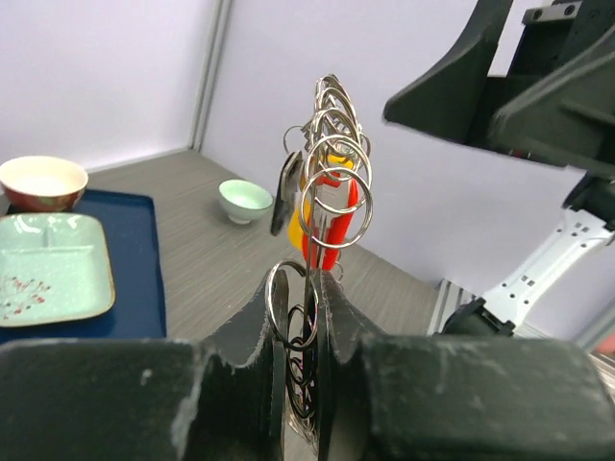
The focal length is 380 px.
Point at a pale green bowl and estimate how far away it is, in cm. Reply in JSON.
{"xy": [255, 204], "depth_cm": 78.1}
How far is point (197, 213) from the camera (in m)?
0.741
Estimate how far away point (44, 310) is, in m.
0.445
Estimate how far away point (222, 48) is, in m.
0.885
